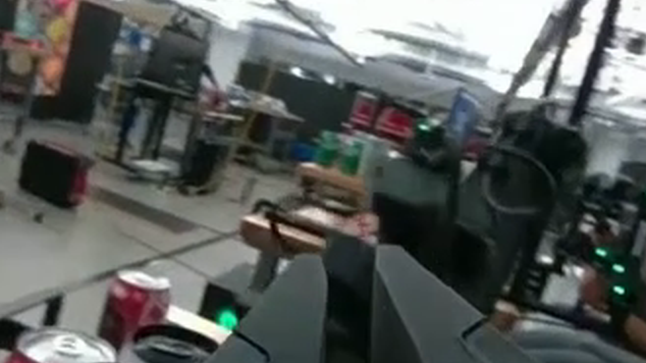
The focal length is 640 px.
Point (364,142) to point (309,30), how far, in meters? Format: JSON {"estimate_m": 3.45}
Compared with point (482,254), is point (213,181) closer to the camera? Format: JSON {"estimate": false}
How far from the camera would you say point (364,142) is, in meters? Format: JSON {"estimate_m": 2.21}
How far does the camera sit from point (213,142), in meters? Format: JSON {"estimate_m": 5.69}
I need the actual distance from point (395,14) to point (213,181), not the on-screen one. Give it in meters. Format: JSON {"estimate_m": 2.17}
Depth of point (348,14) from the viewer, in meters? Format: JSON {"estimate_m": 5.43}
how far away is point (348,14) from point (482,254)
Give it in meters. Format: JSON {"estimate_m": 5.13}
